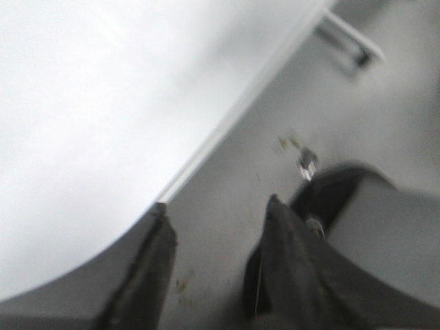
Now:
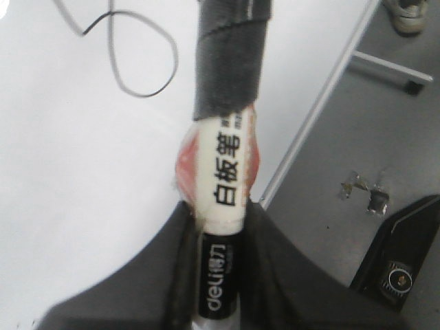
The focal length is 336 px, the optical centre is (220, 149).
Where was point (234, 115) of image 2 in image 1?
out of view
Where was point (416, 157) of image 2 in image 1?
[349, 125]
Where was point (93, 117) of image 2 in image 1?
out of view
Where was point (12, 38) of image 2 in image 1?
out of view
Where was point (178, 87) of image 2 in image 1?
out of view
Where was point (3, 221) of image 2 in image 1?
out of view
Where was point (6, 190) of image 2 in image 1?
out of view
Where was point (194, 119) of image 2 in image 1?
moved
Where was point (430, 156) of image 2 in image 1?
[360, 126]
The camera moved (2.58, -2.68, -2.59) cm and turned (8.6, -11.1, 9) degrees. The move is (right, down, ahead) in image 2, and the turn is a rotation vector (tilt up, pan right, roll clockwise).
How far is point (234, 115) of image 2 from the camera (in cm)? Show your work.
In image 1: out of view, so can't triangulate
Depth ≈ 9.7 cm
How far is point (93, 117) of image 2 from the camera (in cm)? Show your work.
In image 1: out of view, so can't triangulate
Depth ≈ 27.9 cm
